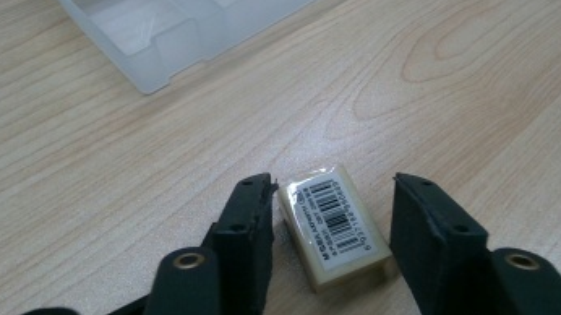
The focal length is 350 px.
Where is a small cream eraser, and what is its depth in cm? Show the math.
Location: (342, 247)
Edges: (313, 173), (353, 274)
Span in pixels = √((353 − 313)² + (274 − 173)²) = 109 px
Real span ≈ 3.4 cm
Depth = focal length × real span / span in pixels = 350 × 3.4 / 109 = 10.9 cm
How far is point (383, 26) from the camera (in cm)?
16.3
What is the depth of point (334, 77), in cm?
14.7
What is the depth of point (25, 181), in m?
0.122
